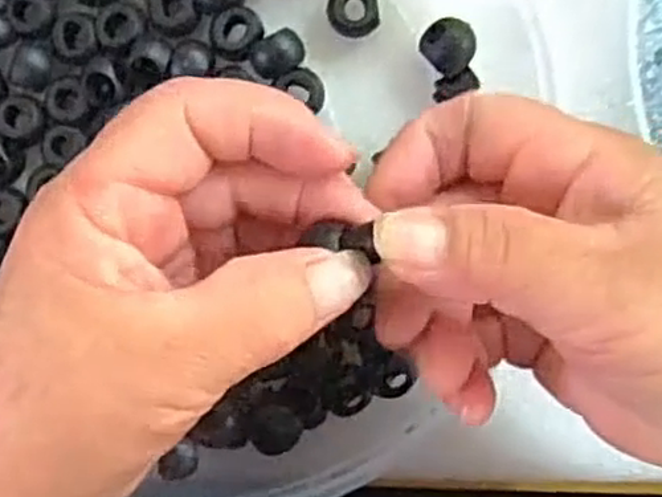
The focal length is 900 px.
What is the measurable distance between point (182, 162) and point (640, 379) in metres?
0.109

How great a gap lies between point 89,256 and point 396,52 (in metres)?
0.156

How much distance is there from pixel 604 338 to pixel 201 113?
9.8 cm

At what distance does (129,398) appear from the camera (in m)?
0.184

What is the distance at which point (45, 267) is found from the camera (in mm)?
188

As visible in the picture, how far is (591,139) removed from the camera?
0.214m

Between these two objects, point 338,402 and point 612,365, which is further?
point 338,402

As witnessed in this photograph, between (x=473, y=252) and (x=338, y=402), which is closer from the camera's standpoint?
(x=473, y=252)

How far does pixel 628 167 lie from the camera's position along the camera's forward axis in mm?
208

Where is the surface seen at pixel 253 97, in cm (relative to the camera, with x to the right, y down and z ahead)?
(-1.8, -3.3, 19.6)

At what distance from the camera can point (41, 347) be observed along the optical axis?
18.4cm

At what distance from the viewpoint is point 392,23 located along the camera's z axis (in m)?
0.308

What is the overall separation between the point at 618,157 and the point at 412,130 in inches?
1.98

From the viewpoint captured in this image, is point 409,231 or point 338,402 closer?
point 409,231

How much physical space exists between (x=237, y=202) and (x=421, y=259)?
0.156ft

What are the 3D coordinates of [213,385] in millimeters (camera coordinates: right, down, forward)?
(-25, 29, 187)

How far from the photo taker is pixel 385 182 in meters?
0.226

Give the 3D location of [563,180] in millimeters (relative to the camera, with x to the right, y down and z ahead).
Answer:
(53, -16, 213)

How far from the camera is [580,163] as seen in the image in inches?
8.37

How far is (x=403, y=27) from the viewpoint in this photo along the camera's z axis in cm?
30.7

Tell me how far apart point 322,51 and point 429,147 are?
96mm
